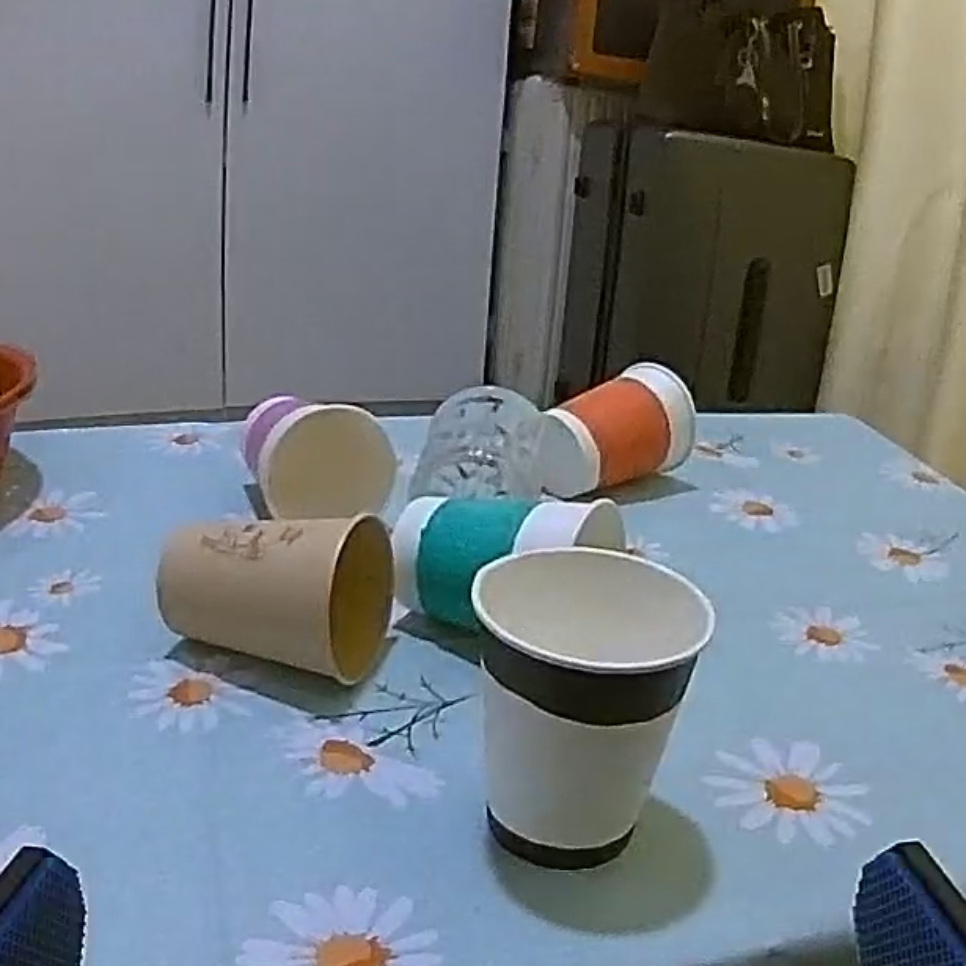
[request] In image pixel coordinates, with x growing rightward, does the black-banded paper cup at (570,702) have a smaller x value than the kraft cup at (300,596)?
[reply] No
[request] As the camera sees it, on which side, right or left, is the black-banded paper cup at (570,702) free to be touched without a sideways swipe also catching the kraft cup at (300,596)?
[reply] Right
